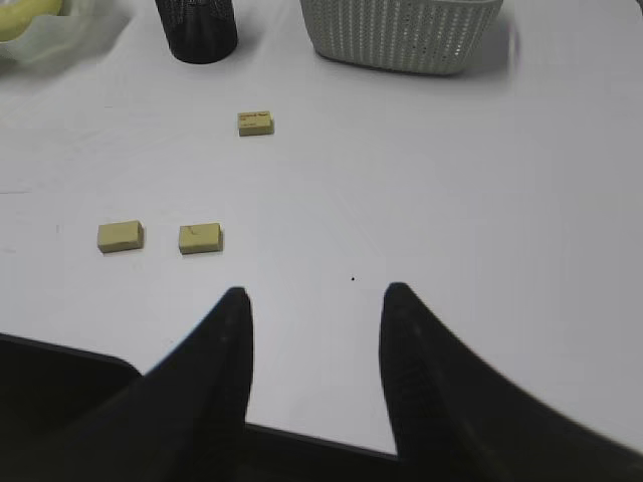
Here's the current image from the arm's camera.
Operator: Camera distance of the basket at pixel (402, 30)? In mm, please. Reply in plain English.
Robot: The camera is 466 mm from the basket at pixel (402, 30).
Operator: Camera distance of the eraser at pixel (122, 236)? In mm, please. Reply in plain English.
Robot: The camera is 384 mm from the eraser at pixel (122, 236).
Operator: Judging by the image, how wide do you think the eraser at pixel (122, 236) is? In mm, please. Reply in plain English.
Robot: It measures about 23 mm.
Operator: how far between the eraser at pixel (122, 236) and the basket at pixel (402, 30)
In mm, please. Reply in plain English.
Robot: Just about 310 mm.
